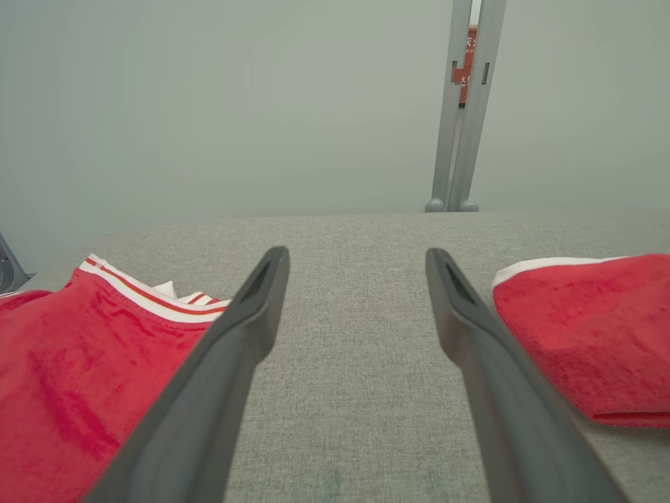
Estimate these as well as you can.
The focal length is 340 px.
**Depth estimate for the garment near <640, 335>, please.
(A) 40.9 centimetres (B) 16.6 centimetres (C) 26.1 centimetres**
(B) 16.6 centimetres

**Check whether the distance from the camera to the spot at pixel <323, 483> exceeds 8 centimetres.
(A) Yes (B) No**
(A) Yes

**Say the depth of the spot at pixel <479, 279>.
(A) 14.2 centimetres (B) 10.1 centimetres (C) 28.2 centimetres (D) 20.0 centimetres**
(C) 28.2 centimetres

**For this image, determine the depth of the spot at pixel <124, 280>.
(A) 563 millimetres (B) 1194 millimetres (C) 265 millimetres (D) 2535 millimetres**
(C) 265 millimetres

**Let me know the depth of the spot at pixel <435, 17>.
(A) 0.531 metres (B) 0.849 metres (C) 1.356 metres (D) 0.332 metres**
(A) 0.531 metres

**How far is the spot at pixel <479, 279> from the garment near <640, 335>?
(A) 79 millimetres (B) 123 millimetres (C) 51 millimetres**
(B) 123 millimetres

